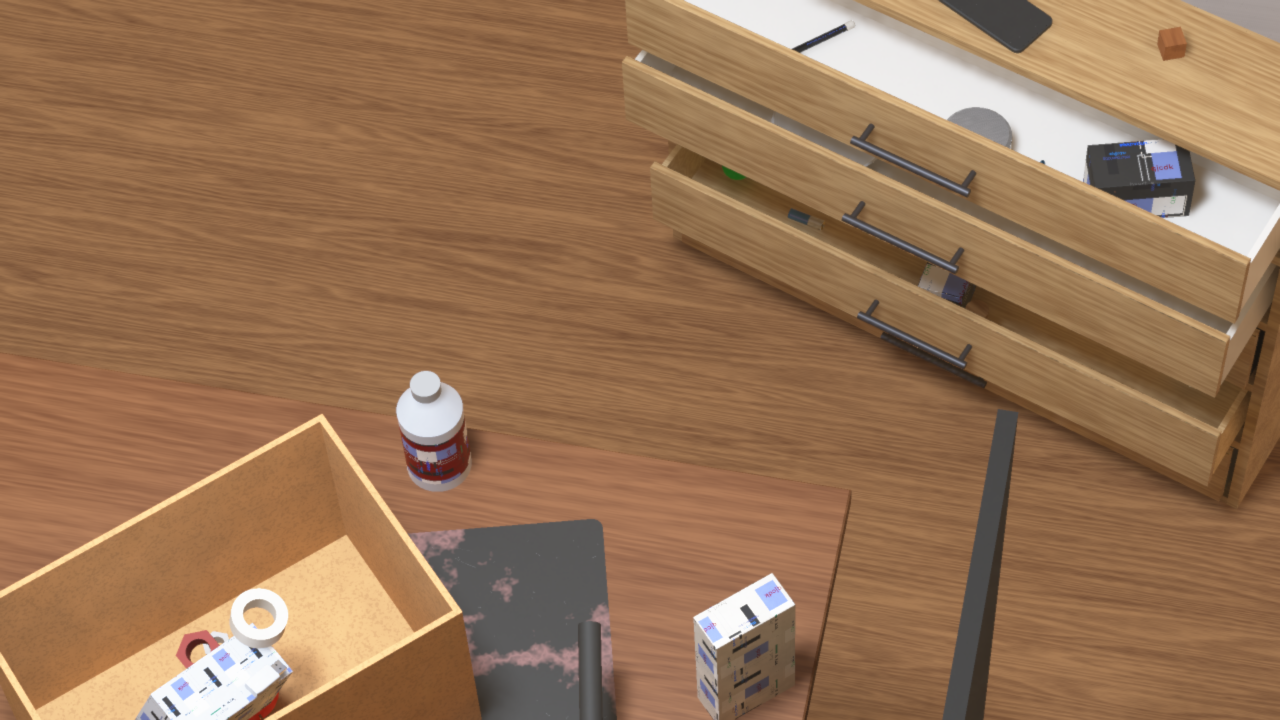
The distance from the camera to the USB stick at (265, 678) is 297 centimeters.
Of the spot at (1185, 481) and the box at (745, 649), the one sitting further away is the spot at (1185, 481).
The direct distance between the USB stick at (265, 678) and the bottle at (434, 433) works out to 33 centimeters.
